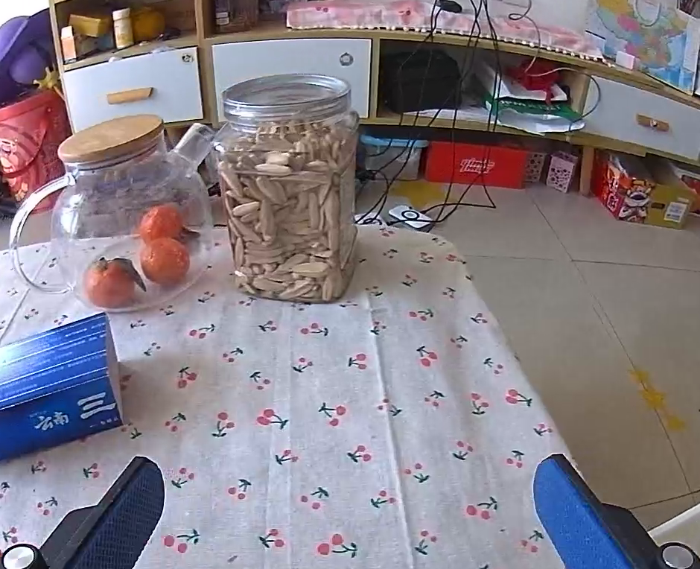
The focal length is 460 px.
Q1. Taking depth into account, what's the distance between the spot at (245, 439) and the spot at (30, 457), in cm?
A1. ~14.3 cm

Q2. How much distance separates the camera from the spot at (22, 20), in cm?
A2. ~84.1 cm

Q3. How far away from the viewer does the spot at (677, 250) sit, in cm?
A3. ~103.8 cm

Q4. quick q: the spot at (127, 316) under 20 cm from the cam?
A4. No

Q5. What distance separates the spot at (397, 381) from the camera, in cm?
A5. ~27.9 cm

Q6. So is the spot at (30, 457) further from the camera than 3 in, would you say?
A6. Yes

